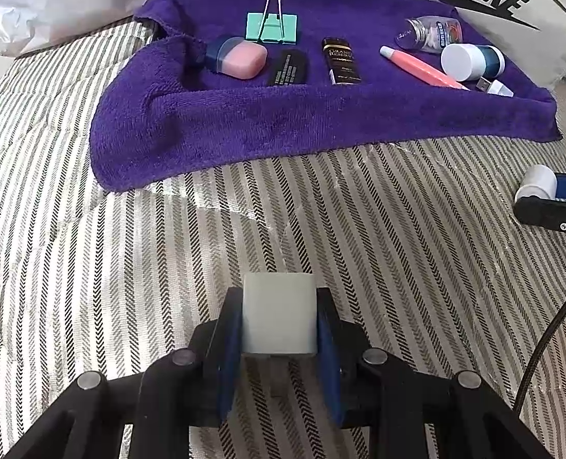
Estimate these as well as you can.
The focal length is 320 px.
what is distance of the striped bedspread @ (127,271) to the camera 13.0 cm
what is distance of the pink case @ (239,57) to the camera 18.5 cm
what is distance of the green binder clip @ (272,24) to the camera 22.0 cm
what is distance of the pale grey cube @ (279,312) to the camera 10.3 cm
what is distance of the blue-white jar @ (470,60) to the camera 20.7 cm
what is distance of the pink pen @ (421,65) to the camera 21.7 cm
